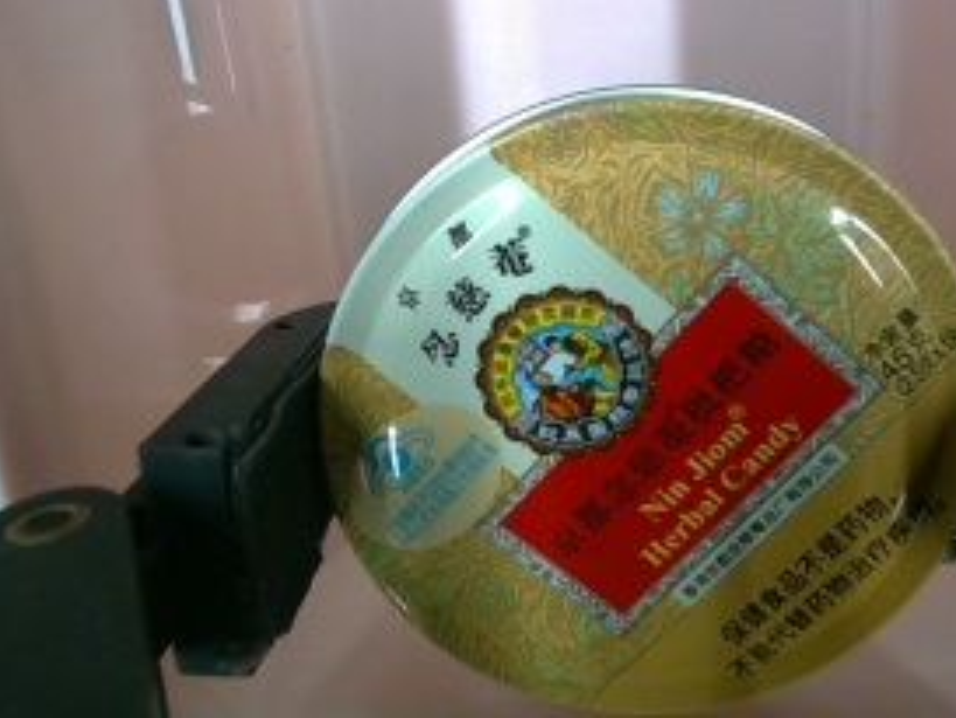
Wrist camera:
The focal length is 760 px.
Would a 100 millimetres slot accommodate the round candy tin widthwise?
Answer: Yes.
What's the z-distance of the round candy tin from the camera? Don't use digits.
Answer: Seventy millimetres.
